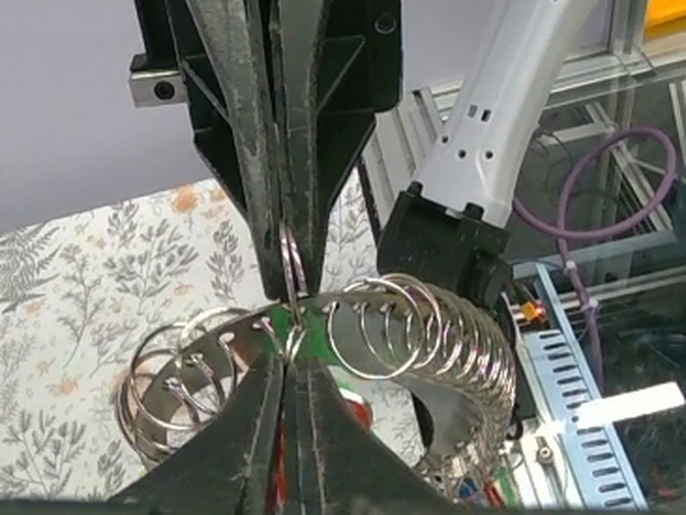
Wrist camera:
Of the point at 542,34 and the point at 608,167, is the latter farther from the camera?
[A] Yes
[B] No
A
The point at 681,32 — depth?
[A] 278 millimeters
[B] 474 millimeters
[C] 810 millimeters
C
What is the distance between the camera and the point at 96,437?
[A] 2411 millimeters
[B] 1221 millimeters
[C] 618 millimeters
C
distance from camera to the point at 420,220?
[A] 243 millimeters
[B] 512 millimeters
[C] 1079 millimeters
B
what is distance of the point at 169,62 to the camera
[A] 210 millimeters
[B] 544 millimeters
[C] 130 millimeters
[D] 338 millimeters
A
camera to the point at 212,79 distance pls
[A] 99 millimeters
[B] 53 millimeters
[C] 188 millimeters
C
